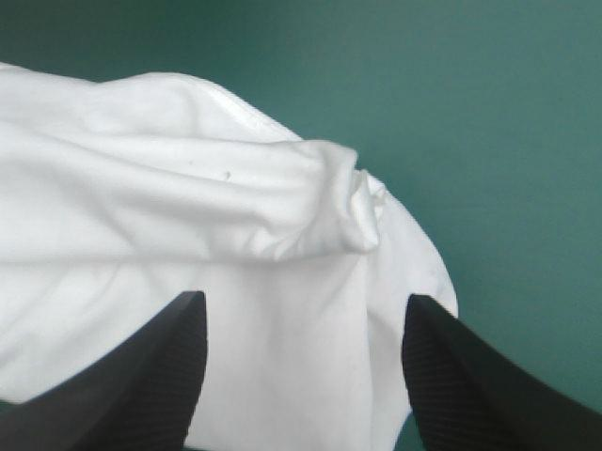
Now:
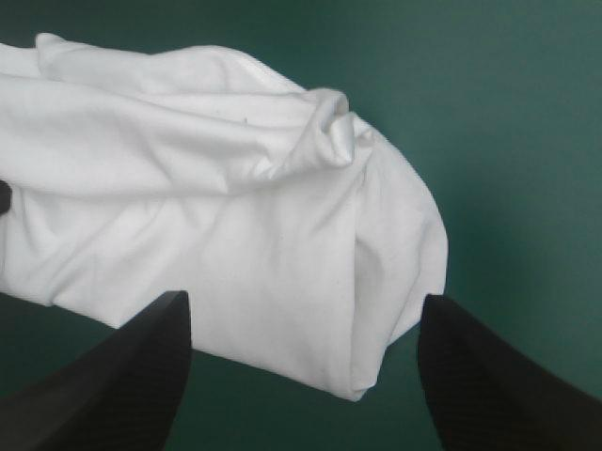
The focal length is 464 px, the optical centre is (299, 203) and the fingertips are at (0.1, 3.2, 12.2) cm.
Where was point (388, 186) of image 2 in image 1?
[399, 250]
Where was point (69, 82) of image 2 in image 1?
out of view
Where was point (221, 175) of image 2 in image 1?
[202, 242]
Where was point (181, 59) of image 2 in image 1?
[135, 90]
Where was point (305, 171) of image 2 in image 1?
[322, 253]
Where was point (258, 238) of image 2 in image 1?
[250, 314]
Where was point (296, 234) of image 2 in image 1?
[302, 314]
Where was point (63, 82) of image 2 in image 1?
out of view
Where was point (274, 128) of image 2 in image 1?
[269, 189]
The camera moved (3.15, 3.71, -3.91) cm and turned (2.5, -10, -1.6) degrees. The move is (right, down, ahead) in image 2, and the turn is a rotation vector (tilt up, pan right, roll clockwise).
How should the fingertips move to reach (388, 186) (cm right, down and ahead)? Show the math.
In image 1: (399, 250)
Lens distortion: small
Corrected for the turn = (399, 250) rotated by (-2.5, 10, 1.6) degrees = (487, 278)
Parallax in x = 487 - 388 = 99 px
Pixels from centre = 487 - 299 = 188 px
Depth = (focal length · move right - pixels from centre · move ahead) / parallax = (464 · 3.15 - 188 · (-3.91)) / 99 = (1461.6 - (-735.08)) / 99 = 2196.68 / 99 = 22.2 cm
Right of the camera = (x - centre x) · depth / focal length = (388 - 299) · 22.2 / 464 = 4.3 cm
Down from the camera = (y - centre y) · depth / focal length = (186 - 203) · 22.2 / 464 = -0.8 cm
Offset = (right, down, depth) - fingertips = (4.3, -0.8, 22.2) - (0.1, 3.2, 12.2) = (4.2, -4.0, 10.0) cm
Between the fingers? no
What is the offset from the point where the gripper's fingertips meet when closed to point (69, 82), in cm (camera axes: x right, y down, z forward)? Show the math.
In image 1: out of view, so can't triangulate
Depth ≈ 27.2 cm
Right of the camera = (x - centre x) · depth / focal length = (69 - 299) · 27.2 / 464 = -13.5 cm
Down from the camera = (y - centre y) · depth / focal length = (82 - 203) · 27.2 / 464 = -7.1 cm
Offset = (right, down, depth) - fingertips = (-13.5, -7.1, 27.2) - (0.1, 3.2, 12.2) = (-13.6, -10.3, 15.0) cm
Between the fingers? no
